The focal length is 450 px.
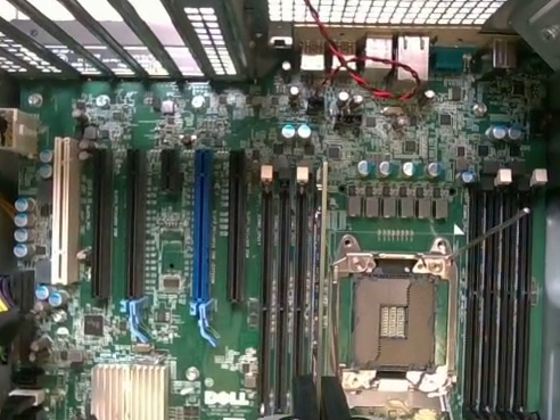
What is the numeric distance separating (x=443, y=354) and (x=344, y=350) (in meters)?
0.060

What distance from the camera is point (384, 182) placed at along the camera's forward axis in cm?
27.1

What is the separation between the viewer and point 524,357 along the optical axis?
0.866 ft

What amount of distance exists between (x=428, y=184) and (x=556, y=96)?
90 millimetres

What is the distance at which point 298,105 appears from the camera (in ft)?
0.899

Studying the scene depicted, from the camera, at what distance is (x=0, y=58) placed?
243 mm

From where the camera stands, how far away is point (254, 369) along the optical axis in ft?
0.886

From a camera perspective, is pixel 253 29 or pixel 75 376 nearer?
pixel 253 29

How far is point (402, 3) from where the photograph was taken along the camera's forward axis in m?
0.214

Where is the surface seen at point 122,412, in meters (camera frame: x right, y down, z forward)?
(-0.094, 0.122, 0.264)

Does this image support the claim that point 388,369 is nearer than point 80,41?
No

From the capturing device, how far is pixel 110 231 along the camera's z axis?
27.2 centimetres

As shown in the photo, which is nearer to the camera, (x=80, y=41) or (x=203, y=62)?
(x=80, y=41)

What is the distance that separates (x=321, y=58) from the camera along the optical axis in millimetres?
258

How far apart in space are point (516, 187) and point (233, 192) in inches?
6.41

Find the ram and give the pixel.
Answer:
(324,287)

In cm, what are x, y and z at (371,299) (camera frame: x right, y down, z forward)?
(5.5, 5.4, 26.8)

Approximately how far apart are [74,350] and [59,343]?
0.010 metres
